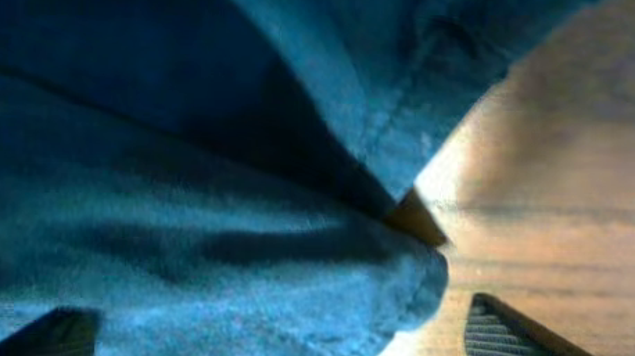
Would you say the spot at (325, 187) sits under 2.6 inches away from the camera? -> Nope.
Would you say the spot at (126, 191) sits under 6.8 inches away from the camera? -> Yep.
Would you say the spot at (609, 137) sits under 7 inches away from the camera? -> Yep.
Would you say the spot at (351, 261) sits under 8 inches away from the camera? -> Yep.
